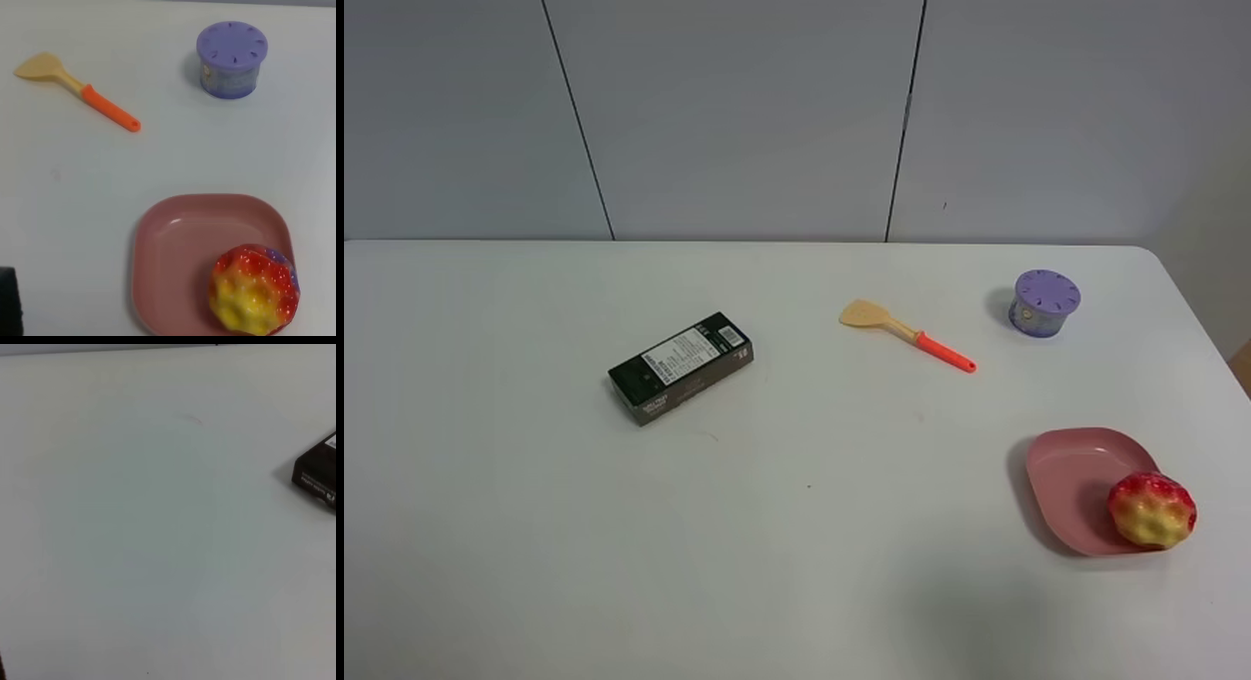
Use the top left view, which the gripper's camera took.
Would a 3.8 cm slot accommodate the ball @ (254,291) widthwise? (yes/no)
No
